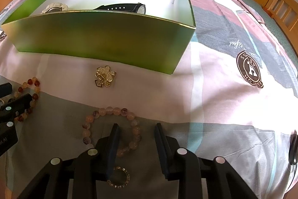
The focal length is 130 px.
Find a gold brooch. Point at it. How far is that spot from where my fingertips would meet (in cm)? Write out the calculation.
Where the fingertips would meet: pixel (139, 130), depth ≈ 12.9 cm
Gold brooch: pixel (105, 79), depth ≈ 13.8 cm
Ahead = object depth − fingertip depth = 13.8 − 12.9 = 0.9 cm
Right of the fingertips ≈ -3.7 cm
Down from the fingertips ≈ -5.3 cm
Straight-line distance = √(ahead² + right² + down²) = √(0.9² + (-3.7)² + (-5.3)²) = 6.5 cm
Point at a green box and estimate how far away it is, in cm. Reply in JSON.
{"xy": [101, 46], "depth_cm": 12.8}
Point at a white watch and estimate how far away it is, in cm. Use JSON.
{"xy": [54, 8], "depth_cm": 15.7}
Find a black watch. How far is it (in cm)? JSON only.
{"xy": [123, 8], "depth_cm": 18.9}
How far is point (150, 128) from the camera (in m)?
0.125
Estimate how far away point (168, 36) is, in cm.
10.2
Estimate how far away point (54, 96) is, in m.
0.131
